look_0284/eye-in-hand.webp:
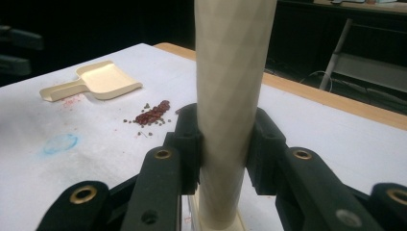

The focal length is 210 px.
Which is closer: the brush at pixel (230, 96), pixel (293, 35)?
The brush at pixel (230, 96)
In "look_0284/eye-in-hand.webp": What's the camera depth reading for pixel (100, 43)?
1.222m
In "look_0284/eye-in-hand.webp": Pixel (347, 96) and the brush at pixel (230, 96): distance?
1.885m
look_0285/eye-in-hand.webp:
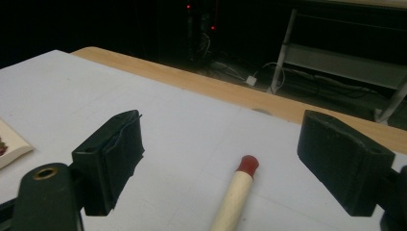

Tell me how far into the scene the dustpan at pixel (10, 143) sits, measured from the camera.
0.284m
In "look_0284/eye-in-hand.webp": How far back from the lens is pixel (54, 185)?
0.275m
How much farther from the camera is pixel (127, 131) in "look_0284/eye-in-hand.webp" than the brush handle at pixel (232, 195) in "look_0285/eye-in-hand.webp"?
0.149m
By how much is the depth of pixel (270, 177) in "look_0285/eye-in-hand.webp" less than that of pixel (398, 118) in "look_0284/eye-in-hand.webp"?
0.162m
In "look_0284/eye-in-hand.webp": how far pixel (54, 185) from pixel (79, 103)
0.201m
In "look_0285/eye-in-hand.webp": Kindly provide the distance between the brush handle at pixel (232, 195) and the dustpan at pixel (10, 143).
0.305m
